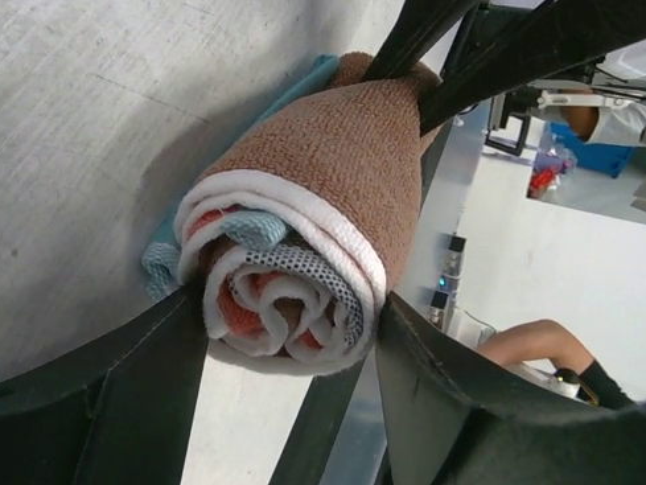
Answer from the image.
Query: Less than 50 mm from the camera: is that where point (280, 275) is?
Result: no
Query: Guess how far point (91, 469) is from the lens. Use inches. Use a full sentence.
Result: Looking through the camera, point (91, 469) is about 2.9 in away.
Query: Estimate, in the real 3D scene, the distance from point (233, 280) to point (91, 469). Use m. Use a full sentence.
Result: The distance separating point (233, 280) and point (91, 469) is roughly 0.062 m.
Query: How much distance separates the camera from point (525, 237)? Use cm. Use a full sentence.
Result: The depth of point (525, 237) is 272.6 cm.
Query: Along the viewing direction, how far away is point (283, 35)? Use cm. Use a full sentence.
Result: Seen from the camera, point (283, 35) lies at a depth of 17.9 cm.
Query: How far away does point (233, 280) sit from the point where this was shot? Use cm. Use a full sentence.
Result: Point (233, 280) appears at a camera distance of 13.0 cm.
